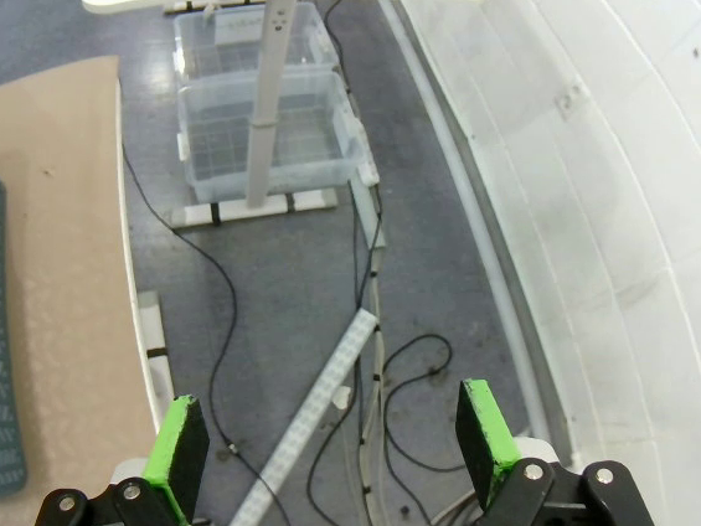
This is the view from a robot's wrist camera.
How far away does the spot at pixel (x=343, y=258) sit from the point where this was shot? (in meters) 1.343 m
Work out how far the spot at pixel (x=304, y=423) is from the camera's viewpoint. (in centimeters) 114.0 cm
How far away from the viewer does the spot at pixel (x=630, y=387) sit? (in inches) 39.2 in
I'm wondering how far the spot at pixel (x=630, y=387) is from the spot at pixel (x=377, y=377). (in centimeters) 70.3 cm
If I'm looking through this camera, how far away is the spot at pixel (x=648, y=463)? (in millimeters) 931 mm
